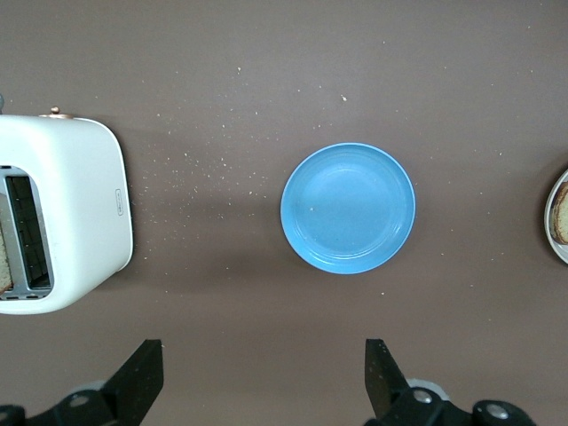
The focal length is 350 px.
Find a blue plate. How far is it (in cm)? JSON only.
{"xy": [348, 209], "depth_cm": 52.3}
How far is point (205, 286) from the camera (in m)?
0.557
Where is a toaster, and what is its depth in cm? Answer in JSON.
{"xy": [75, 214], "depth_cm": 38.2}
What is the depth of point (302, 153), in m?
0.511
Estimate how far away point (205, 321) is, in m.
0.572
